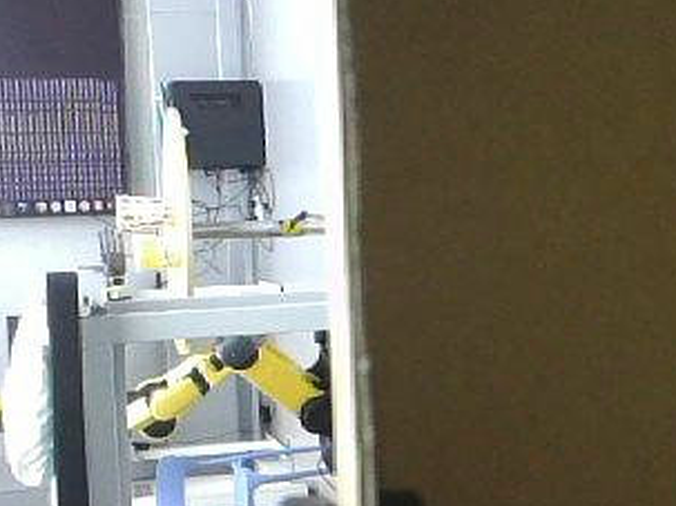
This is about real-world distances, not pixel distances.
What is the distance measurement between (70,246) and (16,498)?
43.85 inches

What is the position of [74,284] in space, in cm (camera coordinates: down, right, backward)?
(4.7, -39.6, -166.3)

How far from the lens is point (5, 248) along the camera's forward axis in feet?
15.402

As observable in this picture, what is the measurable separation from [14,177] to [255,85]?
1.090 metres

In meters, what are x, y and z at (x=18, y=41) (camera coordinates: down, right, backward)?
(-0.887, -1.335, -4.672)

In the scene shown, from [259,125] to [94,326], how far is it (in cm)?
315.4

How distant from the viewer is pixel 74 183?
4736 millimetres

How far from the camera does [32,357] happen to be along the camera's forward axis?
1.872 meters

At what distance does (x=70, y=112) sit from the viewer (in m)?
4.725

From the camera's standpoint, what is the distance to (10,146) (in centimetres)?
467.7

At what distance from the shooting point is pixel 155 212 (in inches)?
123.07

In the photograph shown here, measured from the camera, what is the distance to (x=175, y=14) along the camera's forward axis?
4807 mm

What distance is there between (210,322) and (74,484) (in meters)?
0.334

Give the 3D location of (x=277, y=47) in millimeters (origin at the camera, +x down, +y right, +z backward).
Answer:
(-840, -246, -4538)

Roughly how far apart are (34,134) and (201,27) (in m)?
0.850

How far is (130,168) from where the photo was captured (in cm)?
478.8

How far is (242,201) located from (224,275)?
1.113 ft

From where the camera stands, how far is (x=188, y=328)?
178.0cm
